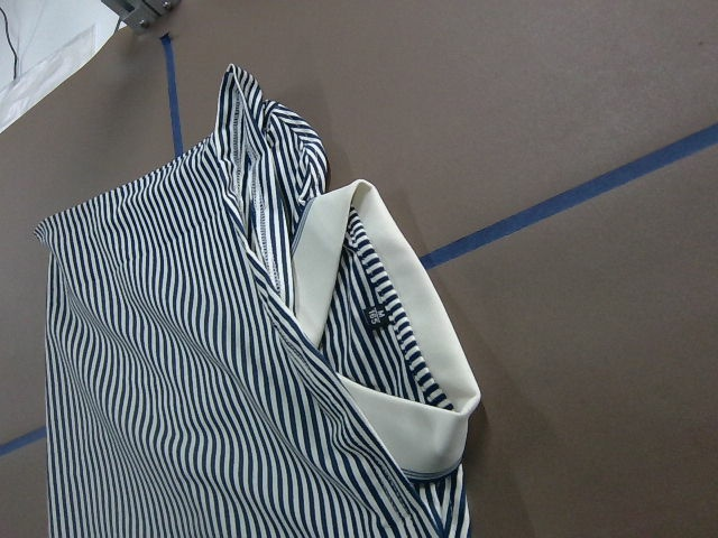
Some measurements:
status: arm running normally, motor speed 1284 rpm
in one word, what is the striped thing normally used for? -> wearing
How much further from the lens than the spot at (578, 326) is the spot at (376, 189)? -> about 87 mm
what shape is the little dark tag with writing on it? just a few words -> a small rectangle
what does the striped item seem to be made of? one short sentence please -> it seems to be made of soft fabric.
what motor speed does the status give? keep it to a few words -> 1284 rpm
